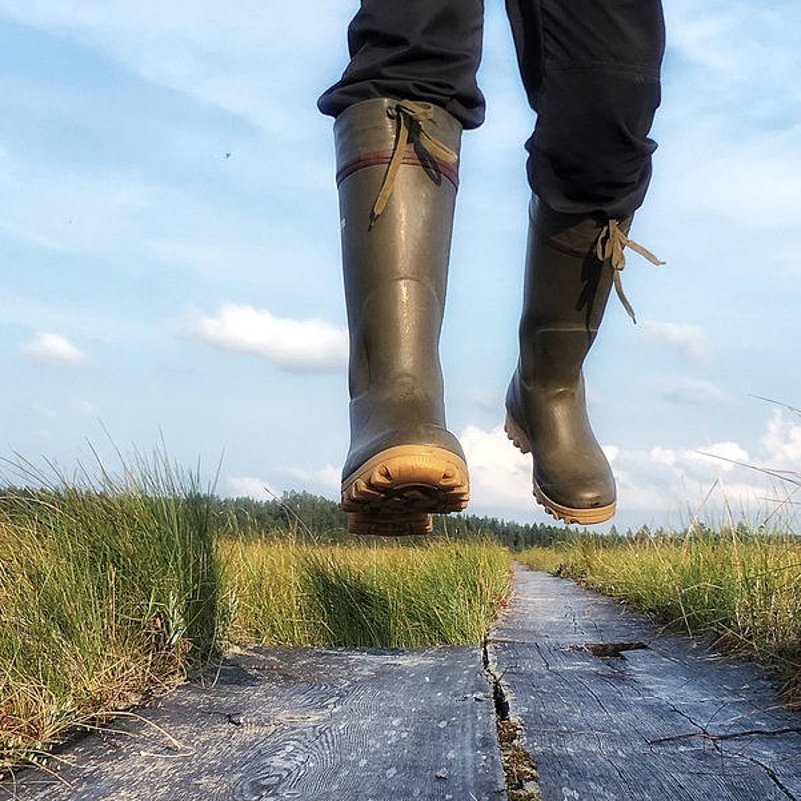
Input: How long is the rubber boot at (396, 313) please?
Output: Somewhere around 14.9 inches.
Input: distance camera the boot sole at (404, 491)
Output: The depth is 44.5 inches.
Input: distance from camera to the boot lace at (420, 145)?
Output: Looks like 46.1 inches.
